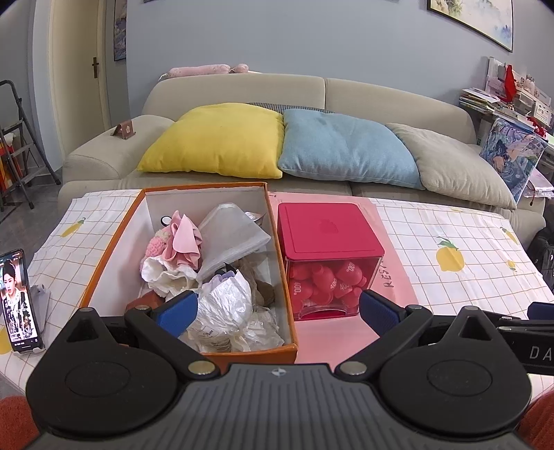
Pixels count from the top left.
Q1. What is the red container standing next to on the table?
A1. It is next to an open box filled with crinkled plastic and pink items.

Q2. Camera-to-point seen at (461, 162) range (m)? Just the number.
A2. 0.644

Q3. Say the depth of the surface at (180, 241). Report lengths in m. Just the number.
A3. 0.305

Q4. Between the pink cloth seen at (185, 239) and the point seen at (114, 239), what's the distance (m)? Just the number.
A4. 0.095

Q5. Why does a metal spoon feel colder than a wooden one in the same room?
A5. Metal conducts heat away from your hand faster than wood does.

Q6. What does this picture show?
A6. A black gripper reaches over a table holding an open box of wrapped items and a red container, with a cushioned sofa behind it in a living room.

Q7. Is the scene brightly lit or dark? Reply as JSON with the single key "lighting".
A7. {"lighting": "bright"}

